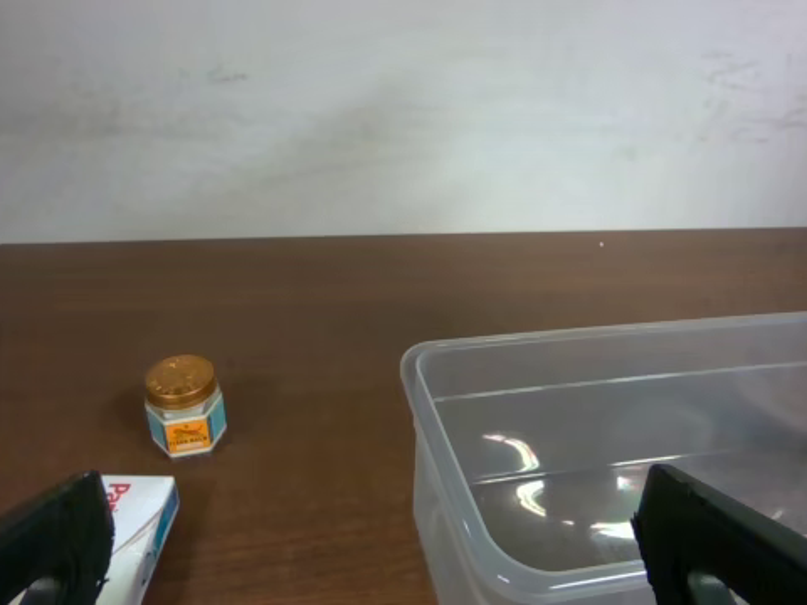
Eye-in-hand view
Operator: Does the small jar located at (185, 404) span less than 5.2cm in width? Yes or no?
Robot: Yes.
Operator: To put the container located at (552, 410) where the small jar located at (185, 404) is, should it go right or left in the photo?
Robot: Left.
